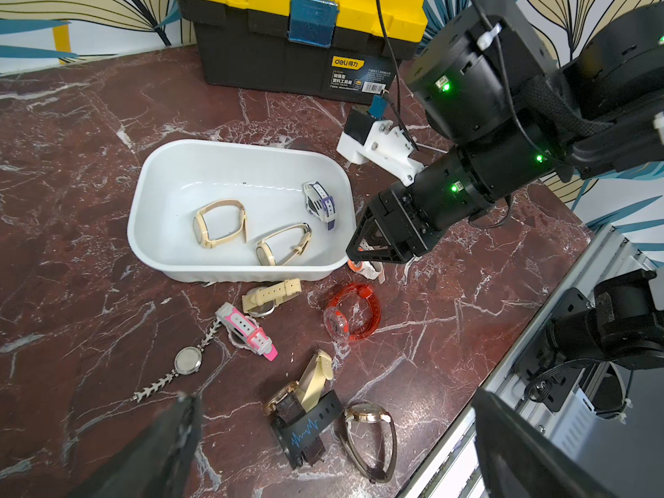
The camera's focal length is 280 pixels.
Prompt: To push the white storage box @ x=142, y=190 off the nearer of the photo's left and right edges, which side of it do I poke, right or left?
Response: right

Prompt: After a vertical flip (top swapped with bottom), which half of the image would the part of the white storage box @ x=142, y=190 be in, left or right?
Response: left

